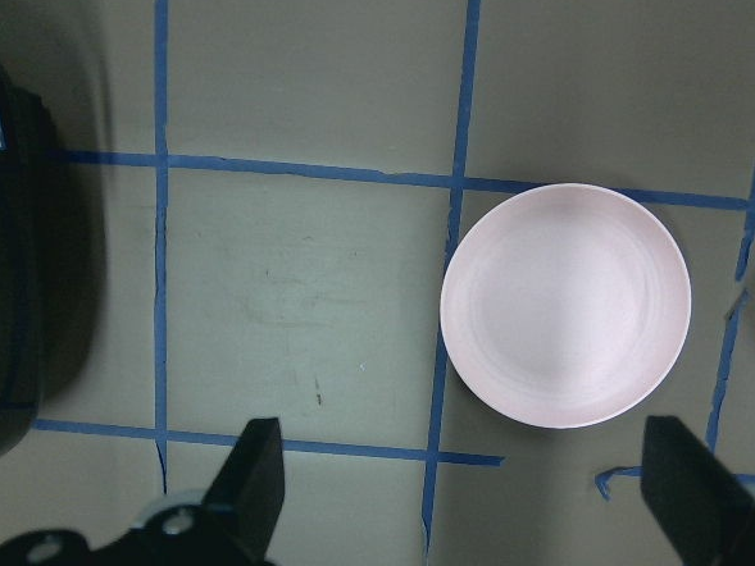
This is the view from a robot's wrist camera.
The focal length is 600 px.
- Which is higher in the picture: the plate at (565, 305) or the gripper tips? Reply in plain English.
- The plate at (565, 305) is higher in the picture.
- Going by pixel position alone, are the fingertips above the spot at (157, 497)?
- Yes.
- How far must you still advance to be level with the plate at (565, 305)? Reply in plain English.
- To be level with the plate at (565, 305), the gripper must still advance 0.335 m.
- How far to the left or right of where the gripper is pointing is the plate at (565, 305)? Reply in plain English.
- Lining my fingers up with the plate at (565, 305) takes a sideways move of 0.103 m to the right.
